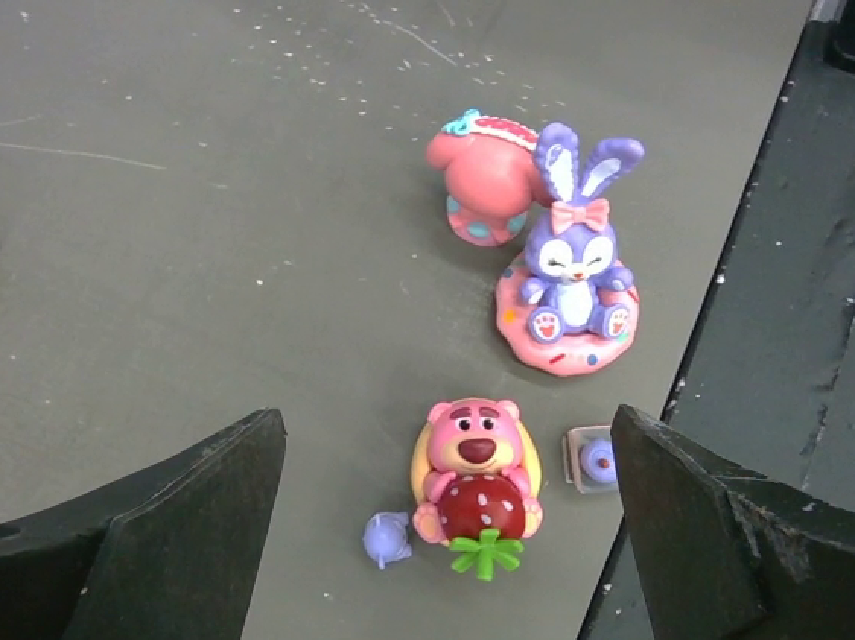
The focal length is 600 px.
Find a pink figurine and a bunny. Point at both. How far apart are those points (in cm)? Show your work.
Pink figurine: at (483, 152), depth ≈ 23.2 cm
Bunny: at (571, 248), depth ≈ 23.0 cm
Difference in the image plane ≈ 5.1 cm
Depth difference = 23.2 - 23.0 = 0.2 cm
Distance = √(difference in the image plane² + depth difference²) = √(5.1² + 0.2²) = 5.1 cm
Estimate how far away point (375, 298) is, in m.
0.275
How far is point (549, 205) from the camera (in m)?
0.246
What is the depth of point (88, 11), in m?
0.308
